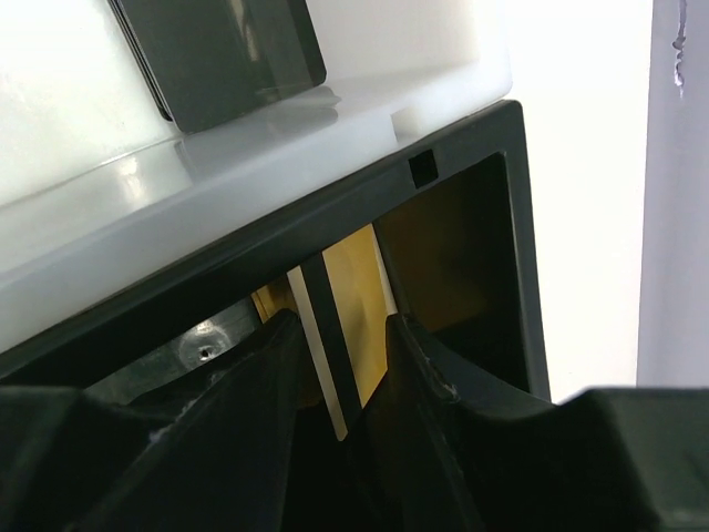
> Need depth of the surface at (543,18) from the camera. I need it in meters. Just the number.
0.21
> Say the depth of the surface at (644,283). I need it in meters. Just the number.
0.36
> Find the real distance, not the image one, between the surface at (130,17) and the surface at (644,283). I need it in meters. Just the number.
0.40
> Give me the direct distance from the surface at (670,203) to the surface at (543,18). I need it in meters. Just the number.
0.21
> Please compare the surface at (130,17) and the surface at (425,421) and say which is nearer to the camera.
surface at (425,421)
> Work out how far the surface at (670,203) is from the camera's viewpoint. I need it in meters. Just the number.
0.34
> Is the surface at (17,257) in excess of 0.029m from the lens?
Yes.
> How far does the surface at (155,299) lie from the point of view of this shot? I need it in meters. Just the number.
0.07
